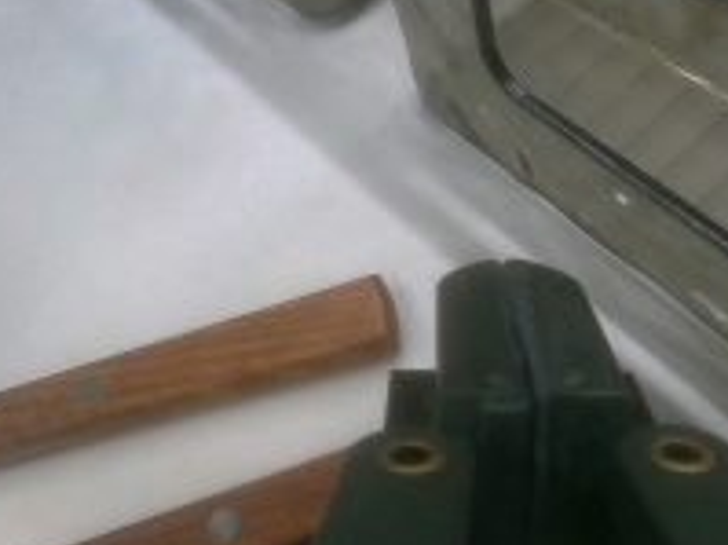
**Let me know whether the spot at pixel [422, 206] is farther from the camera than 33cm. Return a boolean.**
False

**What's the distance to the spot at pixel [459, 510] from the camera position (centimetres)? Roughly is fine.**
6cm

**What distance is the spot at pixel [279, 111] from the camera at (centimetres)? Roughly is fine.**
20cm

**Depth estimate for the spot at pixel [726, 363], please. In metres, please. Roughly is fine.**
0.14m

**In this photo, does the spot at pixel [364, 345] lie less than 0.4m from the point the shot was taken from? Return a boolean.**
True

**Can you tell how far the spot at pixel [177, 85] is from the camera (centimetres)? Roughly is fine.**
21cm

